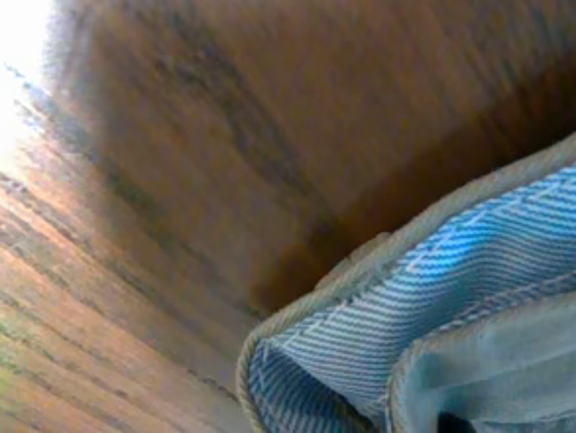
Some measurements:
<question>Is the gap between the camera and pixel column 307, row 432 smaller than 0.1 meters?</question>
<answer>Yes</answer>
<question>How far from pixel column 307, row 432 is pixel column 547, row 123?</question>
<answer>My estimate is 47 millimeters.</answer>
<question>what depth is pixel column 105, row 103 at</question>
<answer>The camera is 59 millimeters from pixel column 105, row 103.</answer>
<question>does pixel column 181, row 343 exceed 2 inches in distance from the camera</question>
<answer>Yes</answer>
